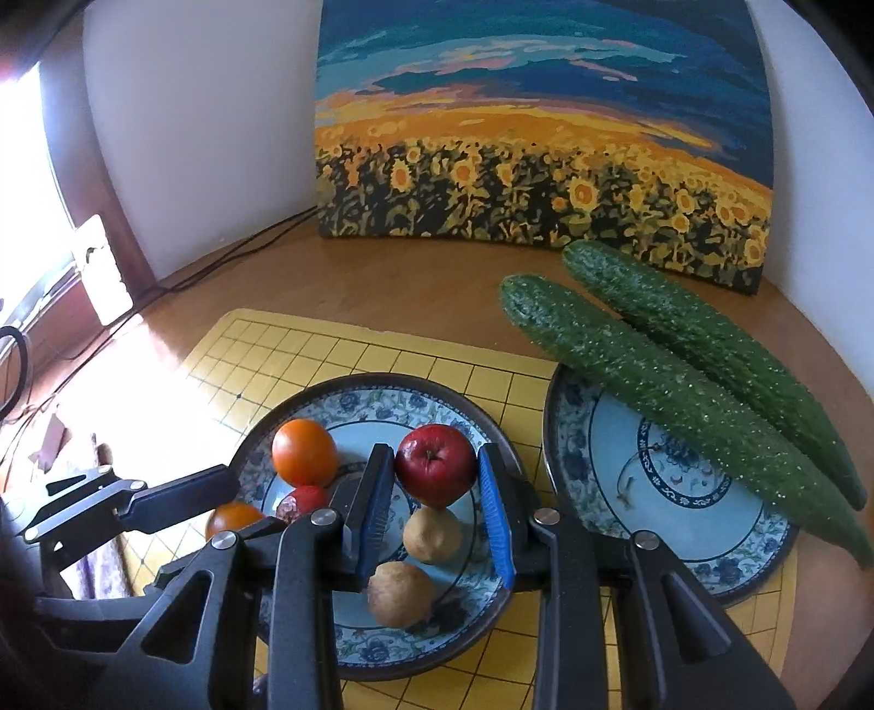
Q: Moving sideways, through which edge could the yellow grid board @ 256,358 leave the frame only after the longer trip: right or left?
A: right
Q: If this photo were printed across a two-page spread, which page would the yellow grid board @ 256,358 be on, right or left?
A: left
Q: Measuring in pixels up from the bottom edge of the photo, is the red apple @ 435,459 at a lesser height than the sunflower painting?
A: yes
